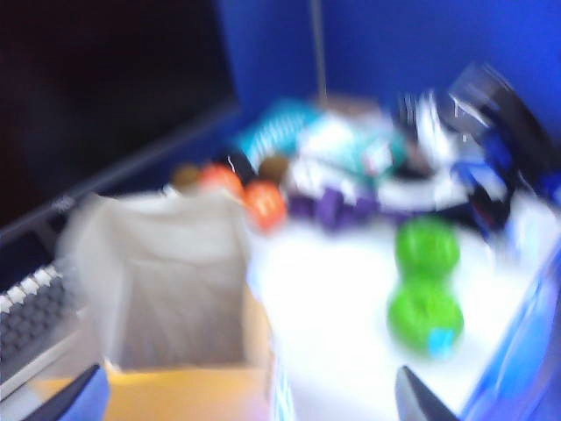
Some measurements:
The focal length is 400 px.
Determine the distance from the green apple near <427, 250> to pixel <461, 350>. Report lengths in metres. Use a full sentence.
The distance from the green apple near <427, 250> to pixel <461, 350> is 0.119 m.
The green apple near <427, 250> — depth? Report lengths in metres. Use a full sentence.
The green apple near <427, 250> appears at a camera distance of 0.496 m.
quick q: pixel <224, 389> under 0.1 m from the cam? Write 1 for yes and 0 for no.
0
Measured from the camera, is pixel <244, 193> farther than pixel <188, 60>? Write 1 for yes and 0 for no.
1
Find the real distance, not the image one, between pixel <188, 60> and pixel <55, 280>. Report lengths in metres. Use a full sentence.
The distance from pixel <188, 60> to pixel <55, 280> is 0.361 m.
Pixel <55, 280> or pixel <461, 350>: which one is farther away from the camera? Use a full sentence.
Of pixel <55, 280> and pixel <461, 350>, the one sitting further away is pixel <55, 280>.
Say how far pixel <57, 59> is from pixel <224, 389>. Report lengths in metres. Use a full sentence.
Pixel <224, 389> lies at a distance from pixel <57, 59> of about 0.401 m.
